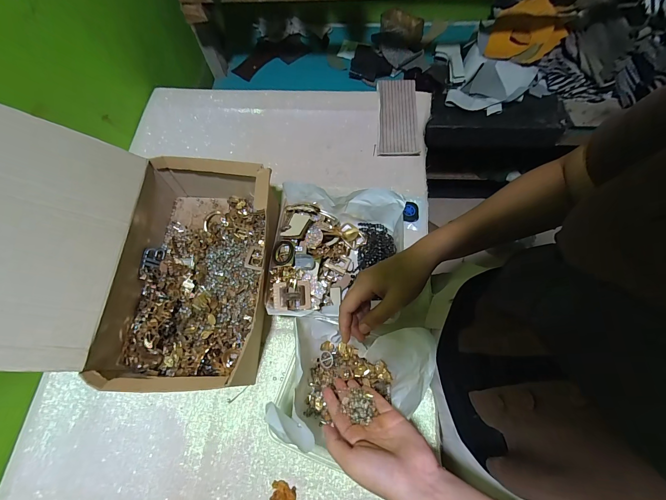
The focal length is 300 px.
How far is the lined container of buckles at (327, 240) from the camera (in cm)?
48.4
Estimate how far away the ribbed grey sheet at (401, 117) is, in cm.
62.0
